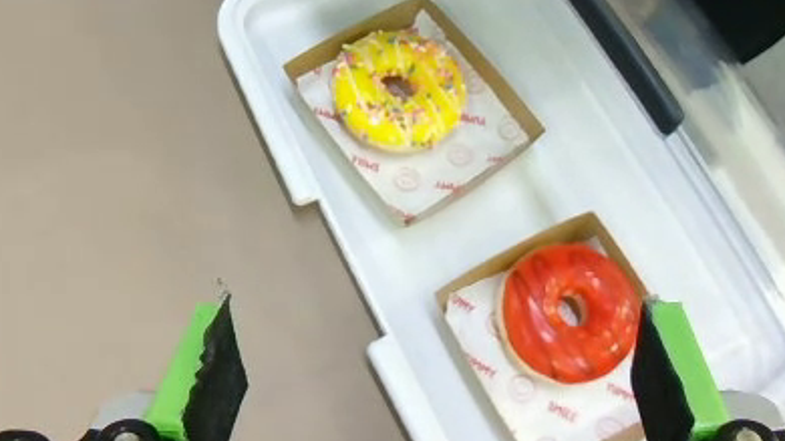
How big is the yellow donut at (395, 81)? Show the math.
Physical span ≈ 9.6 cm
Edge pixels: (333, 91), (465, 91)
Span in pixels = 465 - 333 = 132 px
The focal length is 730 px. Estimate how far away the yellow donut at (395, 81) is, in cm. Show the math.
Depth = focal length · physical span / span in pixels = 730 · 9.6 / 132 = 53.1 cm
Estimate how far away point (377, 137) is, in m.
0.487
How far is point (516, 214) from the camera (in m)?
0.502
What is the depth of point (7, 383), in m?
0.383
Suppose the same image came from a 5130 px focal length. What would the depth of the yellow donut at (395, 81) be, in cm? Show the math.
Depth = focal length · physical span / span in pixels = 5130 · 9.6 / 132 = 373.1 cm
